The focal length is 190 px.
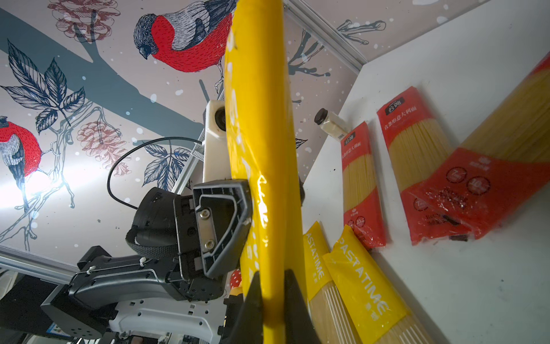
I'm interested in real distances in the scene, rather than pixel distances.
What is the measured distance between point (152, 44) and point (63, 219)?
1.836 ft

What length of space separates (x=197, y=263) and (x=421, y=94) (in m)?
0.487

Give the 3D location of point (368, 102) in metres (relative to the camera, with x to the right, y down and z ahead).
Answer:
(0.267, -0.177, 0.549)

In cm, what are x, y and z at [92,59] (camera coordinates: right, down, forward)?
(-51.3, -28.9, 54.2)

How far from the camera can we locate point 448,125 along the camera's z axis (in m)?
0.319

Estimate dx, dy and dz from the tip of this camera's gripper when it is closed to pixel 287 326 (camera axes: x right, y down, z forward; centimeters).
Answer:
(0.6, 0.3, -2.4)

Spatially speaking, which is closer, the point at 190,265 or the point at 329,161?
the point at 190,265

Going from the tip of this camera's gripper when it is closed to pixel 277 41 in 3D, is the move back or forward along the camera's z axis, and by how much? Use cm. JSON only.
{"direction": "back", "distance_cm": 2.0}

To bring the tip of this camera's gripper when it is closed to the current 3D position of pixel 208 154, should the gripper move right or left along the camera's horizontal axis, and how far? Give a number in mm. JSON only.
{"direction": "left", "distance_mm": 60}

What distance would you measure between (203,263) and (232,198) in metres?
0.060

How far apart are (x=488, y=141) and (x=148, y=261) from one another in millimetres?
468

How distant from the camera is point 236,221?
0.418 feet

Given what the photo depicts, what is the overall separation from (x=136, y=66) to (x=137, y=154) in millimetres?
244

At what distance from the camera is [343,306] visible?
32.5cm

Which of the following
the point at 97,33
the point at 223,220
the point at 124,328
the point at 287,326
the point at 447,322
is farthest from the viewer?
the point at 97,33

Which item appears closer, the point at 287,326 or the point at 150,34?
the point at 287,326

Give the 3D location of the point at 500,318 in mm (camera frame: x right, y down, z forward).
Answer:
(224, 138, 190)

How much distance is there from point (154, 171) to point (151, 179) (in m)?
0.026

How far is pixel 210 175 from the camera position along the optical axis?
181mm

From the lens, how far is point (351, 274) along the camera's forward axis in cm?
32.1

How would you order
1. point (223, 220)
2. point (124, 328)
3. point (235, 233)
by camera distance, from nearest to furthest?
1. point (235, 233)
2. point (223, 220)
3. point (124, 328)

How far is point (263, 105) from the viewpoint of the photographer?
0.076 metres

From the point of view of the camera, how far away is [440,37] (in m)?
0.419

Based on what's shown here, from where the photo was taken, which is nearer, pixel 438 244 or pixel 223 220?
pixel 223 220

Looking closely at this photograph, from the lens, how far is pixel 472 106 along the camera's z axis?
0.300 metres

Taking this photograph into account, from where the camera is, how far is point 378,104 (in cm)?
50.3

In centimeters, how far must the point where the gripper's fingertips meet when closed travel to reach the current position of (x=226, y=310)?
37.1
